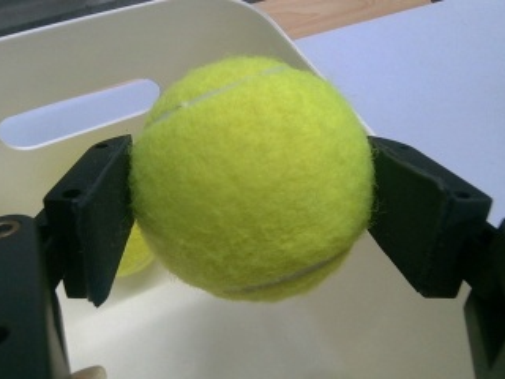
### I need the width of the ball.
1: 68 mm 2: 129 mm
1

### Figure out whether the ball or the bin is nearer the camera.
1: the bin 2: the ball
2

